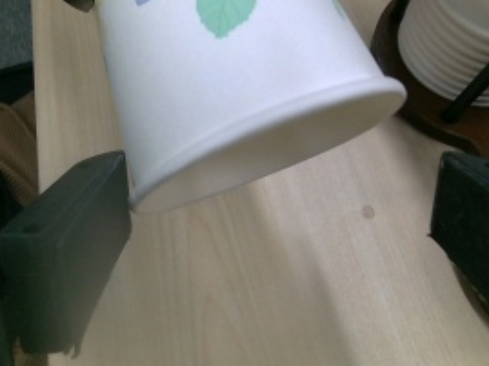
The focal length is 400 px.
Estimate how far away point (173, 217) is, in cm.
18.6
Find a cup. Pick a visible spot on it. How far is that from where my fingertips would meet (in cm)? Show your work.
Where the fingertips would meet: pixel (277, 177), depth ≈ 11.2 cm
Cup: pixel (226, 57), depth ≈ 6.8 cm
Ahead = object depth − fingertip depth = 6.8 − 11.2 = -4.4 cm
Right of the fingertips ≈ -1.2 cm
Down from the fingertips ≈ -2.4 cm
Distance = √(ahead² + right² + down²) = √((-4.4)² + (-1.2)² + (-2.4)²) = 5.2 cm
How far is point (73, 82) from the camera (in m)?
0.221
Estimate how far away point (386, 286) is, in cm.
16.9
